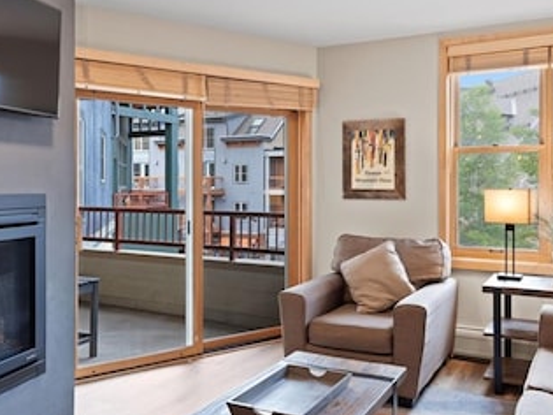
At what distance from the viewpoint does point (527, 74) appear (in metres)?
3.41

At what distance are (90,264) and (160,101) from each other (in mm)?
1902

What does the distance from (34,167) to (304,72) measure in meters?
2.30

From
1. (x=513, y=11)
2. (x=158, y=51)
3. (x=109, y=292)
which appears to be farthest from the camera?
(x=109, y=292)

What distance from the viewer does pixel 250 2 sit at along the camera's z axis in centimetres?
329

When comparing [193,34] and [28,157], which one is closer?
[28,157]

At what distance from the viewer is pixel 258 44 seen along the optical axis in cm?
409

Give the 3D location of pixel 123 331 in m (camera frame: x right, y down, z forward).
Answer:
(-1.22, 1.01, 4.46)

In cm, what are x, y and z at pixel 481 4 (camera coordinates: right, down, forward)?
(132, -130, 306)

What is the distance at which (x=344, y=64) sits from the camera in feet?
13.7

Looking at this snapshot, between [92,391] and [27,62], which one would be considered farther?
[92,391]

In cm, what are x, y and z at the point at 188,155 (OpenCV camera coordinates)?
(-62, -39, 391)

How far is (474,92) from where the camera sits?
363 cm

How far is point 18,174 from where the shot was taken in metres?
2.62

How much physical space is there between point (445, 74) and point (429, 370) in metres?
2.14

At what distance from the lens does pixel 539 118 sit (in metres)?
3.36

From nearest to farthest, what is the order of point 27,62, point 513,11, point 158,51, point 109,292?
point 27,62, point 513,11, point 158,51, point 109,292

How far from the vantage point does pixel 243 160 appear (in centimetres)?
462

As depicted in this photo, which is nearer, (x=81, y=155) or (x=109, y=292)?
(x=81, y=155)

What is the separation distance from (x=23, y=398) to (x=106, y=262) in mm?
2347

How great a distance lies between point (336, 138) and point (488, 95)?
1288 millimetres

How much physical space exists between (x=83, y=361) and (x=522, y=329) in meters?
2.97

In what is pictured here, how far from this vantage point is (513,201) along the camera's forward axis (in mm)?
3078
